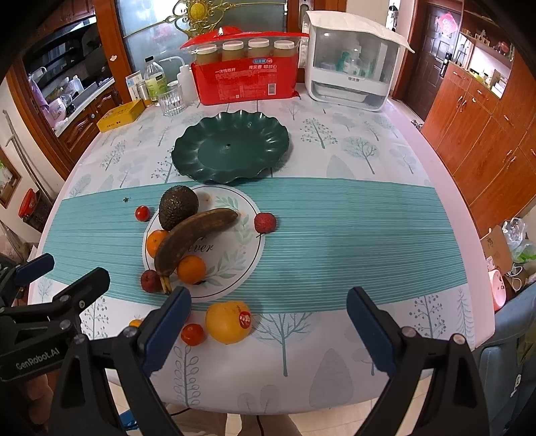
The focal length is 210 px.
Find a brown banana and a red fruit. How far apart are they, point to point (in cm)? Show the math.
Brown banana: pixel (198, 226), depth ≈ 26.4 cm
Red fruit: pixel (265, 221), depth ≈ 28.2 cm
Offset across the image ≈ 9.0 cm
Depth offset = 28.2 - 26.4 = 1.8 cm
Straight-line distance = √(offset across the image² + depth offset²) = √(9.0² + 1.8²) = 9.2 cm
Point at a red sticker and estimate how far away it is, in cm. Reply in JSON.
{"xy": [244, 318], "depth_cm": 20.8}
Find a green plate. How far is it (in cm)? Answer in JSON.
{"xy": [226, 147], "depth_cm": 39.4}
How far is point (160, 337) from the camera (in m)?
0.073
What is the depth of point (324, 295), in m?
0.258
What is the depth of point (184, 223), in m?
0.257
